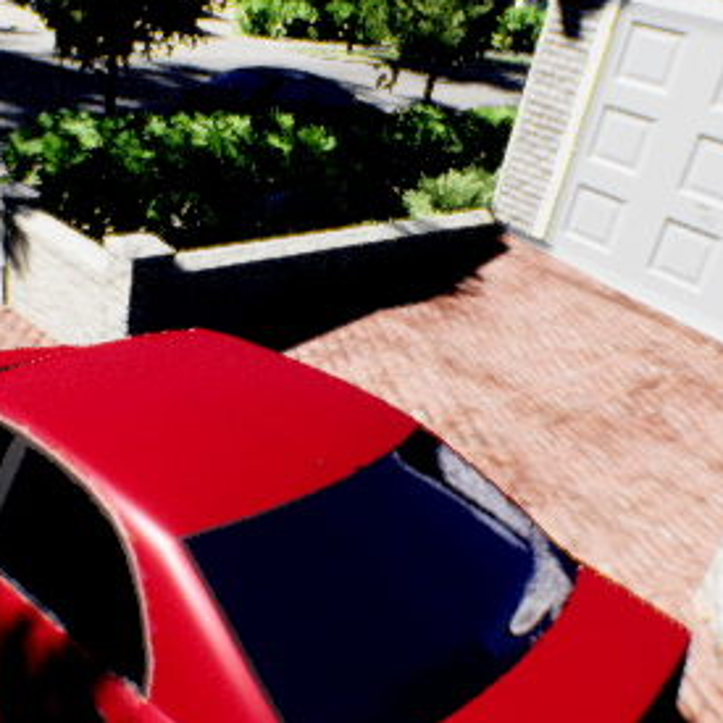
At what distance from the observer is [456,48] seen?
17931mm

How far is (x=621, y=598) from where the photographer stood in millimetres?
3208

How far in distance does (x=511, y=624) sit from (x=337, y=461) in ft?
2.64

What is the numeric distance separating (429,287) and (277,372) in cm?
622

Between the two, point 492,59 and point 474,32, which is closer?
point 474,32

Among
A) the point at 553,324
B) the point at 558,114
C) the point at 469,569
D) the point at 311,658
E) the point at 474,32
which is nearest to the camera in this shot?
the point at 311,658

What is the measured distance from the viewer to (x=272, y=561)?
2.69m

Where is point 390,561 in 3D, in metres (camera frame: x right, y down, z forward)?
(0.08, 0.66, 2.86)

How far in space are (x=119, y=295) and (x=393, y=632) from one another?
5.17m

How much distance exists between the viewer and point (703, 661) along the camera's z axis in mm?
4432

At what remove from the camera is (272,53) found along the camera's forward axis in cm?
2809

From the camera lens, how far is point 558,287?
396 inches

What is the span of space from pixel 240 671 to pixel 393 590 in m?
0.58

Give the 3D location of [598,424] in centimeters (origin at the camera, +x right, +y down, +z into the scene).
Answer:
(191, 50, 715)

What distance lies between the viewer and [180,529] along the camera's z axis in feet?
8.81

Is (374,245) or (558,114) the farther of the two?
(558,114)

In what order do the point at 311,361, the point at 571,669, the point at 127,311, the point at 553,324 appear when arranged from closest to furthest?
the point at 571,669 < the point at 127,311 < the point at 311,361 < the point at 553,324

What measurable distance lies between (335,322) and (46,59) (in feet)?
53.9

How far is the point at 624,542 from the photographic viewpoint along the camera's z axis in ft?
17.9

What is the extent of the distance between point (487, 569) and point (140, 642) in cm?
121

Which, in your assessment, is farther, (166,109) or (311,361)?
(166,109)

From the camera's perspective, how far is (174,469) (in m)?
2.92

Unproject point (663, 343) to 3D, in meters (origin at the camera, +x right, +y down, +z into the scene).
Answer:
(3.19, -0.22, 9.35)
